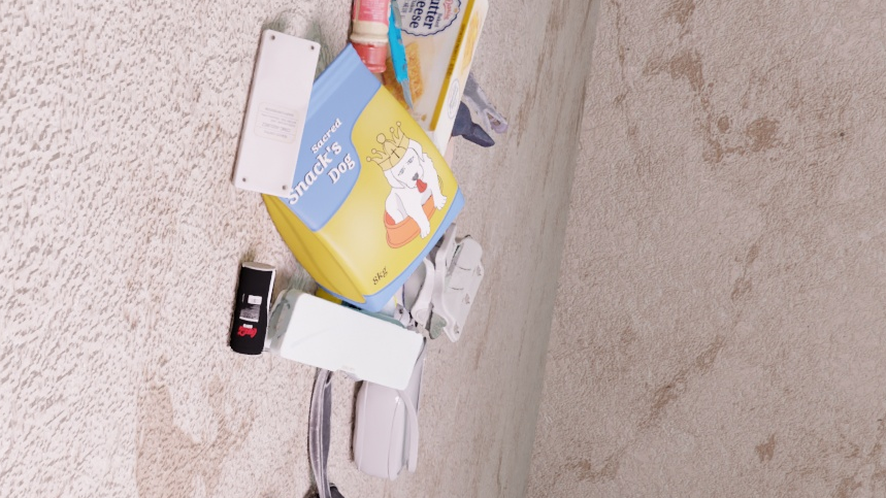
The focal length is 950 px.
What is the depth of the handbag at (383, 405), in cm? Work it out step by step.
Edges: (422, 339), (414, 471)
Actual size ≈ 18.3 cm
Apparent size = √((422 − 414)² + (471 − 339)²) = 132 px
Depth = focal length × actual size / apparent size = 950 × 18.3 / 132 = 131.7 cm
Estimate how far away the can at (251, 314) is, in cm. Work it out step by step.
Edges: (257, 263), (245, 354)
Actual size ≈ 8.3 cm
Apparent size = √((257 − 245)² + (354 − 263)²) = 92 px
Depth = focal length × actual size / apparent size = 950 × 8.3 / 92 = 85.7 cm
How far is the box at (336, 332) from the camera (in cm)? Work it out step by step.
Edges: (270, 316), (415, 364)
Actual size ≈ 15.5 cm
Apparent size = √((415 − 270)² + (364 − 316)²) = 153 px
Depth = focal length × actual size / apparent size = 950 × 15.5 / 153 = 96.2 cm
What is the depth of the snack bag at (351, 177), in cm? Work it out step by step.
Edges: (312, 85), (442, 235)
Actual size ≈ 18.7 cm
Apparent size = √((442 − 312)² + (235 − 85)²) = 198 px
Depth = focal length × actual size / apparent size = 950 × 18.7 / 198 = 89.7 cm
